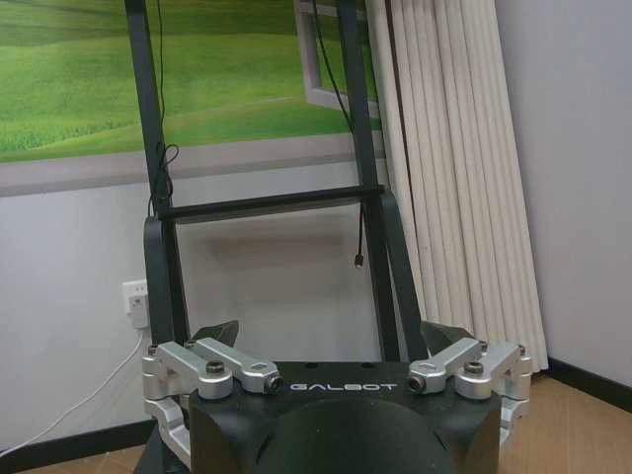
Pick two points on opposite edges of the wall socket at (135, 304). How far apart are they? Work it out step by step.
Physical size ≈ 12.0 cm
Edges: (135, 280), (135, 327)
Size in pixels = 327 − 280 = 47 px
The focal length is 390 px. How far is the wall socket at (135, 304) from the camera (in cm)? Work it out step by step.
Depth = focal length × physical size ÷ size in pixels = 390 × 12.0 ÷ 47 = 99.6 cm
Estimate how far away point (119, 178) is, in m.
1.009
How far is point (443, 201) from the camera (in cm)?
102.7
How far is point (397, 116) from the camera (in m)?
1.025
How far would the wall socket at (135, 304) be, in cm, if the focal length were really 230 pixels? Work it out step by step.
Depth = focal length × physical size ÷ size in pixels = 230 × 12.0 ÷ 47 = 58.7 cm
